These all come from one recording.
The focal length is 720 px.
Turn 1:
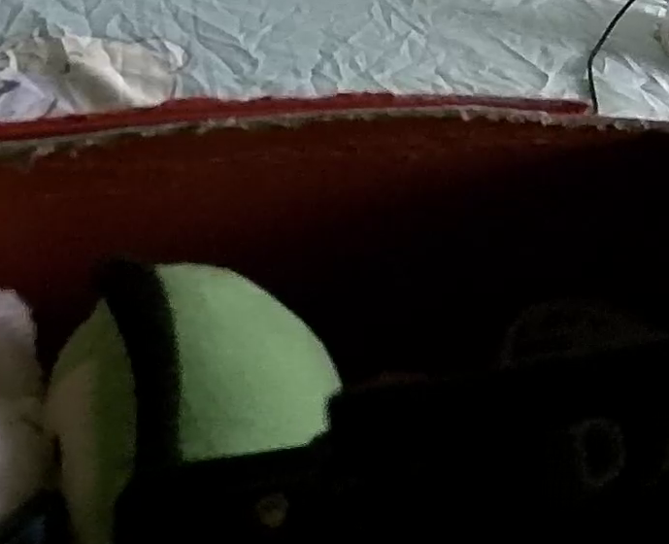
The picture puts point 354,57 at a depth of 48.2 centimeters.
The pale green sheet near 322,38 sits 49.6 centimeters from the camera.
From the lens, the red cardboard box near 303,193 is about 20.9 centimeters away.
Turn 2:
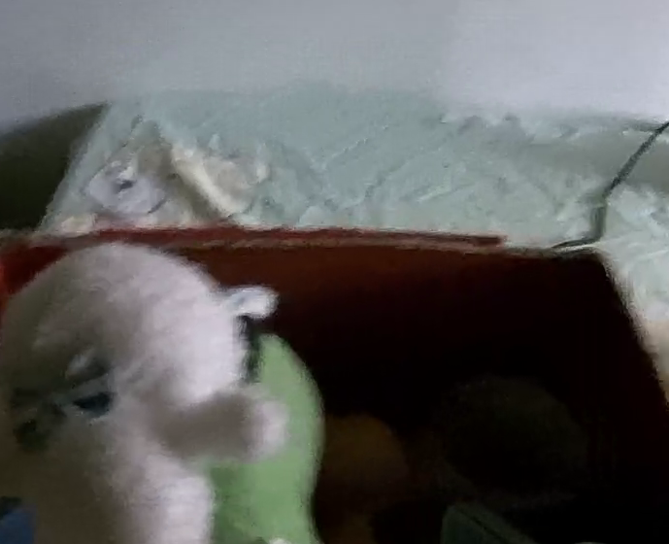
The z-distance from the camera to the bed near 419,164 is 63.7 centimeters.
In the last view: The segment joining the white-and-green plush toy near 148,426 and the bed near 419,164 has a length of 48.4 centimeters.
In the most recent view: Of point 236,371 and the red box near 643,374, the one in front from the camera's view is point 236,371.
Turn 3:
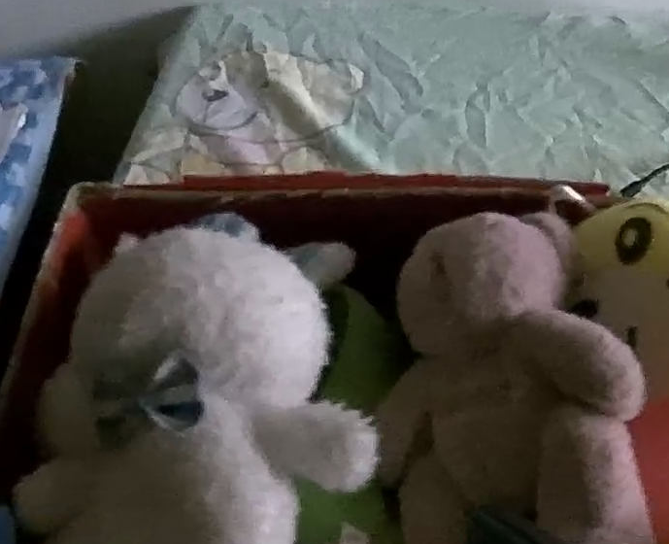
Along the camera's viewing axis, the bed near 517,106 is 54.8 centimeters out.
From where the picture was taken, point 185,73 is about 58.4 centimeters away.
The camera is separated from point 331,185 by 30.1 centimeters.
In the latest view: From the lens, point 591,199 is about 29.6 centimeters away.
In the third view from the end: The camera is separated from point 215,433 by 12.9 centimeters.
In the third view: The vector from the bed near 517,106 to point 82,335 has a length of 43.5 centimeters.
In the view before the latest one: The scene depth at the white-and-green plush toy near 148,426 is 19.0 centimeters.
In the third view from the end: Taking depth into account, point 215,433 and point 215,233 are 9.1 centimeters apart.
